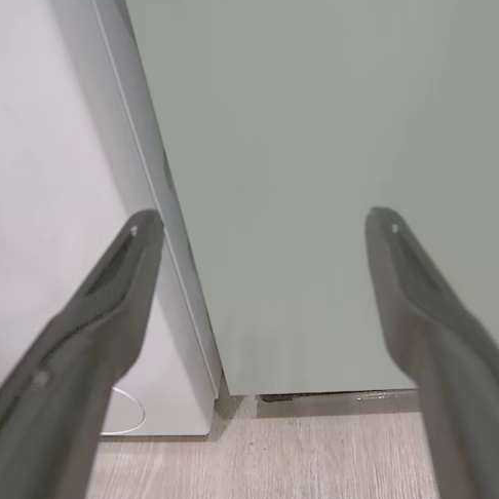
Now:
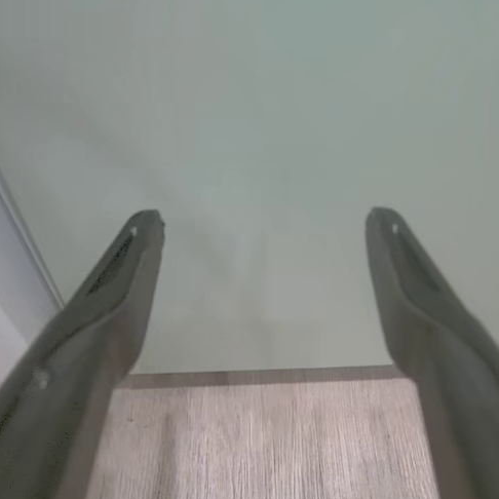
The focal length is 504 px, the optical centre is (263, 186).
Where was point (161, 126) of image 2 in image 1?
[291, 187]
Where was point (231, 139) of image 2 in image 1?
[336, 193]
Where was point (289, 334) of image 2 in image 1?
[382, 353]
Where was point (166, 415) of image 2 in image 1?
[281, 439]
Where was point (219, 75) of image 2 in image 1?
[328, 152]
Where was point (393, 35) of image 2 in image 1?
[438, 119]
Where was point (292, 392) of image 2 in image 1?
[387, 420]
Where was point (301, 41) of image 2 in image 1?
[379, 128]
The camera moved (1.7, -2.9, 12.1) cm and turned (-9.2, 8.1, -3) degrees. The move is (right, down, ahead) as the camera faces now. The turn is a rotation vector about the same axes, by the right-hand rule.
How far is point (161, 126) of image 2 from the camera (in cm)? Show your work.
In image 1: (291, 187)
Lens distortion: small
Without the rotation = (291, 187) rotated by (9.2, -8.1, 3) degrees = (221, 105)
Shift in x = 221 - 161 = 60 px
Pixels from centre = 221 - 263 = -42 px
Depth = (focal length × move right - pixels from centre × move ahead) / shift = (504 × 1.7 - (-42) × 12.1) / 60 = (856.8 - (-508.2)) / 60 = 1365 / 60 = 22.8 cm
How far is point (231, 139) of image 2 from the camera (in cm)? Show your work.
In image 1: (336, 193)
Lens distortion: small
Without the rotation = (336, 193) rotated by (9.2, -8.1, 3) degrees = (266, 114)
Shift in x = 266 - 231 = 35 px
Pixels from centre = 266 - 263 = 3 px
Depth = (focal length × move right - pixels from centre × move ahead) / shift = (504 × 1.7 - 3 × 12.1) / 35 = (856.8 - 36.3) / 35 = 820.5 / 35 = 23.4 cm
